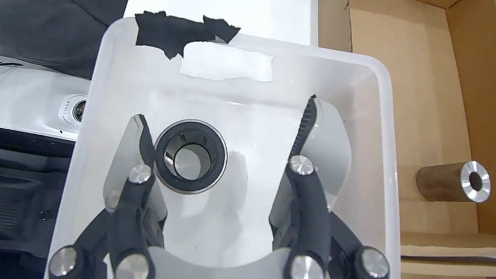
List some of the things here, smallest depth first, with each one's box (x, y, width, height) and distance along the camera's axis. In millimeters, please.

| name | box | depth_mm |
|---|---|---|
| black metal ring | [155, 120, 72, 73] | 169 |
| metal cylinder | [416, 161, 75, 42] | 203 |

